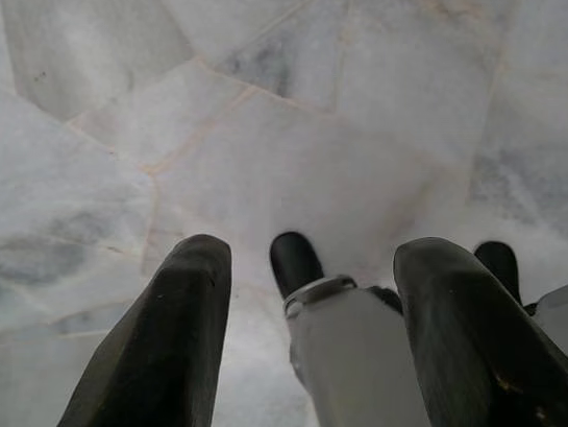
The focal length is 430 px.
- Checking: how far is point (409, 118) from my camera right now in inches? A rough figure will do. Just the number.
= 26
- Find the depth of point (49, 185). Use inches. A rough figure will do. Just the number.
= 26
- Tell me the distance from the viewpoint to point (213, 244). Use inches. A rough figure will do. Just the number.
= 4
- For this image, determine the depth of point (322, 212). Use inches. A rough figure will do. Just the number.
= 26
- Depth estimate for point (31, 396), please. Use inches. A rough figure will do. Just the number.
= 27
